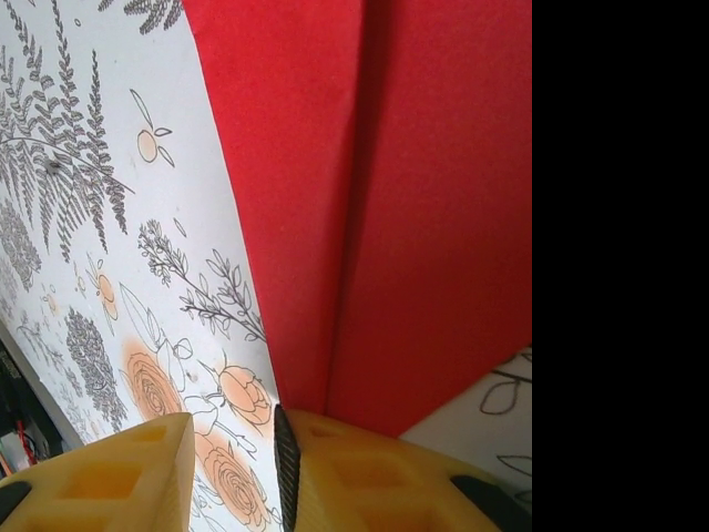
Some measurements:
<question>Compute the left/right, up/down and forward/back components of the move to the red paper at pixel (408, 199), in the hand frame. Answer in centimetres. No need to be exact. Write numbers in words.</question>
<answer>Right: two centimetres; up: five centimetres; back: one centimetre</answer>
